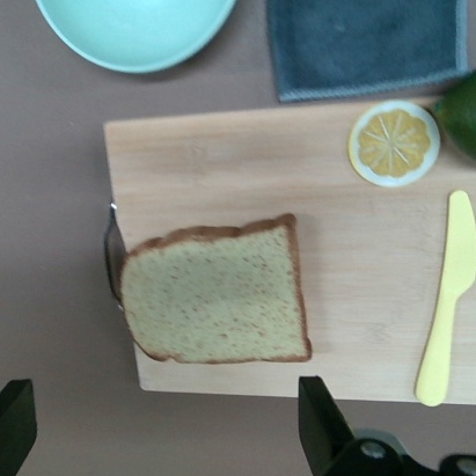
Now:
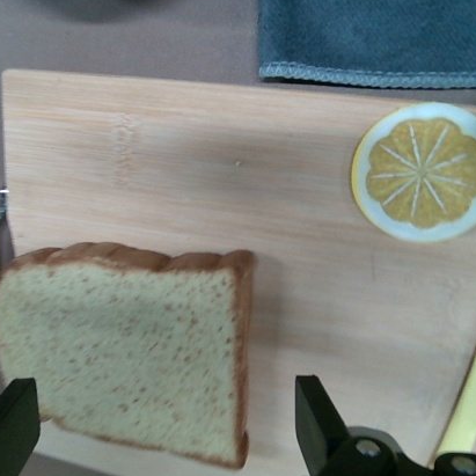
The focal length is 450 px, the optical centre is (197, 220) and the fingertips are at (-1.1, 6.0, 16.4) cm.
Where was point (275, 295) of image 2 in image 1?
[312, 239]
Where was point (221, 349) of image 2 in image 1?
[285, 280]
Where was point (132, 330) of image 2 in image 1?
[223, 280]
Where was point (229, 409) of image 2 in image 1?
[296, 319]
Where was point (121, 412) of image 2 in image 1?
[222, 340]
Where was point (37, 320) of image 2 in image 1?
[155, 288]
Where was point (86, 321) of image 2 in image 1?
[190, 281]
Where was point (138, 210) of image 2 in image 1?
[212, 200]
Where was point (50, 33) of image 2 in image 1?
[131, 93]
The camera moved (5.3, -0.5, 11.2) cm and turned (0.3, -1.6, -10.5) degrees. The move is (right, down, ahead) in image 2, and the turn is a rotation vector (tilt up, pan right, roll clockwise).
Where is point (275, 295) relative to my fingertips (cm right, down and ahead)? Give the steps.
Same point in image 1: (312, 239)
Lens distortion: small
Without the rotation = (312, 239) rotated by (-0.3, 1.6, 10.5) degrees = (320, 263)
Parallax in x = 320 - 275 = 45 px
Pixels from centre = 320 - 197 = 123 px
Depth = (focal length * move right - pixels from centre * move ahead) / parallax = (450 * 5.3 - 123 * 11.2) / 45 = (2385 - 1377.6) / 45 = 1007.4 / 45 = 22.4 cm
Right of the camera = (x - centre x) * depth / focal length = (275 - 197) * 22.4 / 450 = 3.9 cm
Down from the camera = (y - centre y) * depth / focal length = (295 - 220) * 22.4 / 450 = 3.7 cm
Offset = (right, down, depth) - fingertips = (3.9, 3.7, 22.4) - (-1.1, 6.0, 16.4) = (5.0, -2.3, 6.0) cm
Is that point where the fingertips would close? no
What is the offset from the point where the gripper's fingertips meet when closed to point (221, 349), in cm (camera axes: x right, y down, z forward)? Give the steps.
Same point in image 1: (285, 280)
Lens distortion: small
Without the rotation = (285, 280) rotated by (-0.3, 1.6, 10.5) degrees = (285, 299)
Parallax in x = 285 - 221 = 64 px
Pixels from centre = 285 - 197 = 88 px
Depth = (focal length * move right - pixels from centre * move ahead) / parallax = (450 * 5.3 - 88 * 11.2) / 64 = (2385 - 985.6) / 64 = 1399.4 / 64 = 21.9 cm
Right of the camera = (x - centre x) * depth / focal length = (221 - 197) * 21.9 / 450 = 1.2 cm
Down from the camera = (y - centre y) * depth / focal length = (349 - 220) * 21.9 / 450 = 6.3 cm
Offset = (right, down, depth) - fingertips = (1.2, 6.3, 21.9) - (-1.1, 6.0, 16.4) = (2.3, 0.3, 5.5) cm
Is that point where the fingertips would close? no
